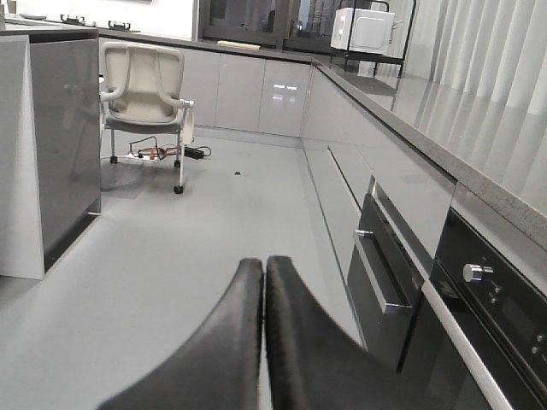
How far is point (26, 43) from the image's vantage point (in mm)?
1393

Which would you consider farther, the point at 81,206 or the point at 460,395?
the point at 81,206

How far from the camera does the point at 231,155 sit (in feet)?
10.493

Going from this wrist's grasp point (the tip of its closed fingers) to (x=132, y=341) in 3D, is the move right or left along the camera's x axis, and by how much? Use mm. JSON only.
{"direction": "left", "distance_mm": 432}

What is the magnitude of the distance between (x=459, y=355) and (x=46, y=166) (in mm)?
1488

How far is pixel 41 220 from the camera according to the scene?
1.614 meters

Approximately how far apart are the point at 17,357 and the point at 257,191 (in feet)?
5.035

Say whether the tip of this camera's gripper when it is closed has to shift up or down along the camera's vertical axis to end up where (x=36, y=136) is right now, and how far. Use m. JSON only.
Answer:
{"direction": "up", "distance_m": 0.204}

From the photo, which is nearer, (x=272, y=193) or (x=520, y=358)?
(x=520, y=358)

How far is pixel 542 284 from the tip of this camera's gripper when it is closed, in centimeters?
60.3

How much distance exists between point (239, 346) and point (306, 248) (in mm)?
1903

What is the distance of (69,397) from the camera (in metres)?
1.176

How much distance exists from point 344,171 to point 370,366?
71.00 inches

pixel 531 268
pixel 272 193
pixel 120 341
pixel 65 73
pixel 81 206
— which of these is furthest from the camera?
pixel 272 193

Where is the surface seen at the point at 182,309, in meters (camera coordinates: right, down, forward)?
(-0.278, 0.426, 1.455)

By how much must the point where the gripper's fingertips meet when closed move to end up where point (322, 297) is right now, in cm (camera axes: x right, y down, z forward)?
(21.9, 38.8, 145.5)

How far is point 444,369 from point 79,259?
150.4cm

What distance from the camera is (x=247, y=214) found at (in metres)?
2.226

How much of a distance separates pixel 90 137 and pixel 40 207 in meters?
0.515

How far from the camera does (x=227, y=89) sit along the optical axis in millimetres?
3566

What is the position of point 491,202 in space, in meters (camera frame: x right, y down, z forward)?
(0.369, 0.027, 0.691)

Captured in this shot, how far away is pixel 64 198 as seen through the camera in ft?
5.912

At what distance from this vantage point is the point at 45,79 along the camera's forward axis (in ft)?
5.029

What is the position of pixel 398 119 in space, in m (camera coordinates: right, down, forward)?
(0.364, -0.179, 1.146)

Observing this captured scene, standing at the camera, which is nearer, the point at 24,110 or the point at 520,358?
the point at 520,358

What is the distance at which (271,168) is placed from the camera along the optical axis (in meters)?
3.014

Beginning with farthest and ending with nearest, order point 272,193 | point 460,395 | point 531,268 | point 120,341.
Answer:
point 272,193 → point 120,341 → point 460,395 → point 531,268
